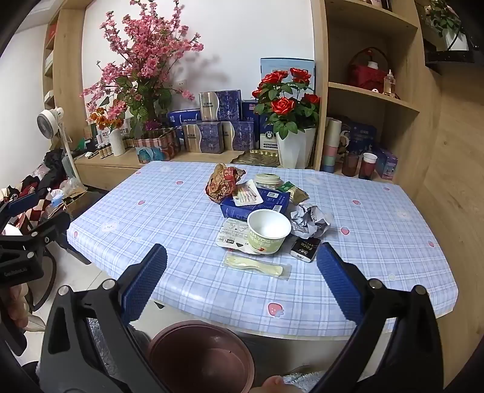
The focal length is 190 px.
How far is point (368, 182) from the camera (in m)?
0.629
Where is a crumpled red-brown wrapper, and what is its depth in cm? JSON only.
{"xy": [224, 181], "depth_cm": 49.0}
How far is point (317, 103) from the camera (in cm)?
60.5
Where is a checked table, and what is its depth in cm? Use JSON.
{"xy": [181, 272], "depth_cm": 33.9}
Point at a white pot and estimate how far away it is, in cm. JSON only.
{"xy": [294, 150], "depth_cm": 70.1}
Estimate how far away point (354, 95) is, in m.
0.743
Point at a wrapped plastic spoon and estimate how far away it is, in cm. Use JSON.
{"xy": [256, 267], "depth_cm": 33.8}
